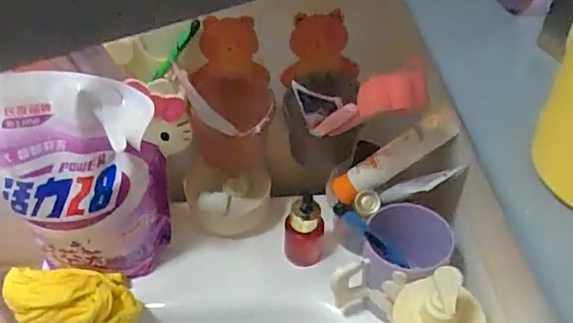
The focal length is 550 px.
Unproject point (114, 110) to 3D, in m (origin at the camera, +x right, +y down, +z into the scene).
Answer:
(-0.162, -0.048, 0.505)

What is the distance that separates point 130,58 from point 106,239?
204 millimetres

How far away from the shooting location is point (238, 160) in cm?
66.2

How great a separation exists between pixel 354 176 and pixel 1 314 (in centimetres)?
65.4

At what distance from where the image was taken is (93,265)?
1.972ft

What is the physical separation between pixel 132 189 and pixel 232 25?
0.208 m

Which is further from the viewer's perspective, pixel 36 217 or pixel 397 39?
pixel 397 39

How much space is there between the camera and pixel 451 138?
58.9 centimetres

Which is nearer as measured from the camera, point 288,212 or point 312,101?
point 312,101

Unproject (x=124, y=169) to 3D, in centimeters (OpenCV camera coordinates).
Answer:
(-16.6, 0.8, 54.8)

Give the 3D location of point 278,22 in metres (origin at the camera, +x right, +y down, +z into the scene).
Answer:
(-0.009, -0.150, 0.590)

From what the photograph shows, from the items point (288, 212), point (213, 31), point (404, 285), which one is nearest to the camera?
point (404, 285)

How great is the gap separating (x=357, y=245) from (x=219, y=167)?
195mm

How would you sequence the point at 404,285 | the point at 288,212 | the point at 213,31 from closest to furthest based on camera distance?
the point at 404,285
the point at 213,31
the point at 288,212

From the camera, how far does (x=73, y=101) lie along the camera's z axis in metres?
0.502

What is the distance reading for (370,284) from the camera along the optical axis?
577 millimetres

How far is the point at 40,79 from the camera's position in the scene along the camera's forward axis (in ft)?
1.605

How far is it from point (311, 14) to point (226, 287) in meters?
0.327

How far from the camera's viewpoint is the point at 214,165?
2.238ft

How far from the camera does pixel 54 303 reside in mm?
544

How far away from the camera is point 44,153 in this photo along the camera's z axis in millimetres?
521
